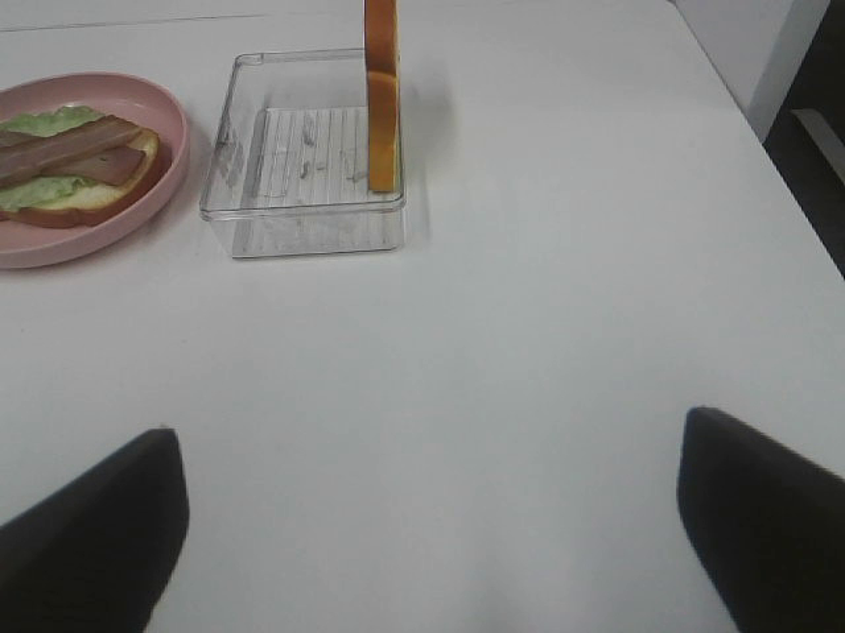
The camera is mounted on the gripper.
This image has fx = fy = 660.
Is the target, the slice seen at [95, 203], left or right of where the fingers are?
left
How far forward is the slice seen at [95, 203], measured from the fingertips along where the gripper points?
35.8 centimeters
